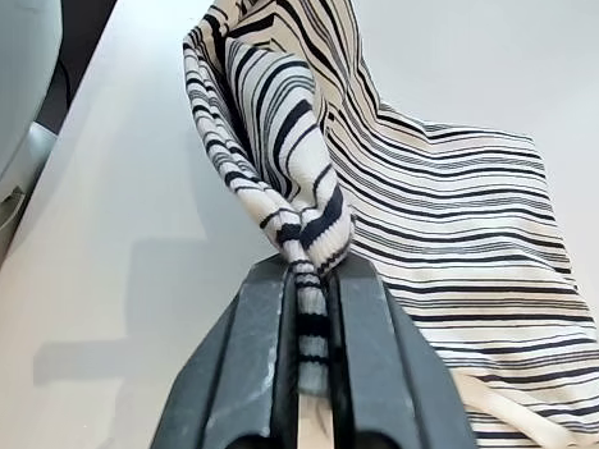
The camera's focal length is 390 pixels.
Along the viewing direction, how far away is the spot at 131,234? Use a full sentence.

The spot at 131,234 lies at roughly 20.6 centimetres from the camera.

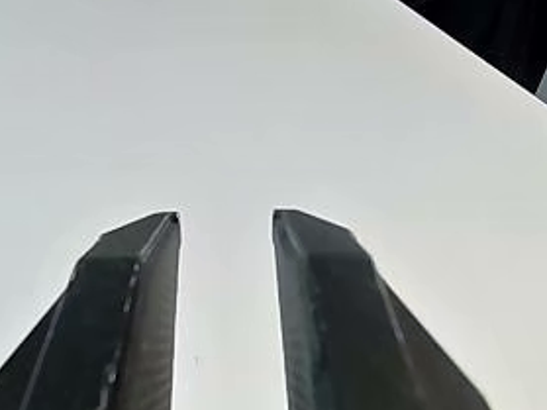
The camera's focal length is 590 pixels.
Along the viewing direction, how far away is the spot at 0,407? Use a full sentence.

The spot at 0,407 lies at roughly 6.0 centimetres from the camera.

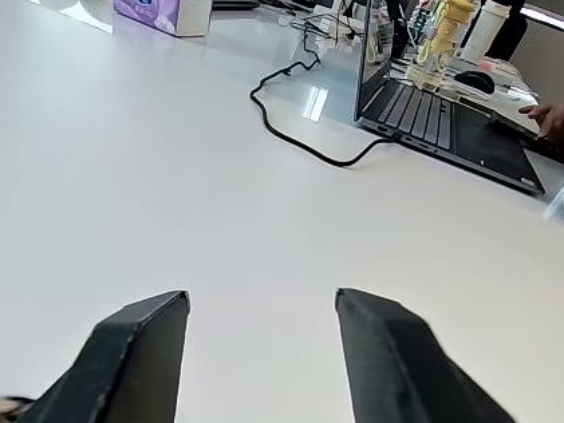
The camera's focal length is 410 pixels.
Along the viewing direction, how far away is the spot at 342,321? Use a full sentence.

The spot at 342,321 lies at roughly 10.1 centimetres from the camera.

